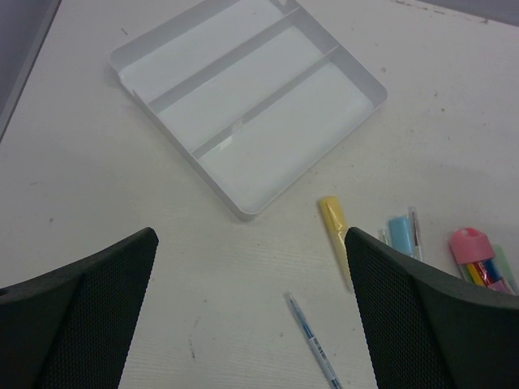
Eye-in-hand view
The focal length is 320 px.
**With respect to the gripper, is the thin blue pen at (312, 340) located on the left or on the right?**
Right

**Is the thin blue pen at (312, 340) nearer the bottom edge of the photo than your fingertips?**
Yes

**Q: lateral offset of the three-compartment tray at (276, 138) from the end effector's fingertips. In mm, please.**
Right by 25 mm

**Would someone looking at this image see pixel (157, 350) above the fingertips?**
No

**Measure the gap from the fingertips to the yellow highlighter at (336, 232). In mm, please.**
Approximately 251 mm

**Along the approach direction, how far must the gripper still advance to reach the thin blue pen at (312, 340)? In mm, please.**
Approximately 32 mm

